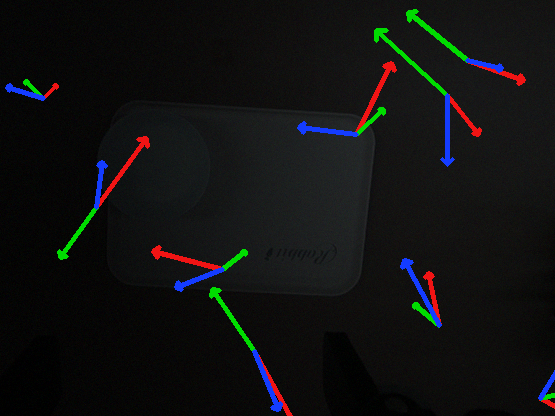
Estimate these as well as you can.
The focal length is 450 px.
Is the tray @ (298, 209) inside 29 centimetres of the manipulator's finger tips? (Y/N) N
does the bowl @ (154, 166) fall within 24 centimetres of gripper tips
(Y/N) N
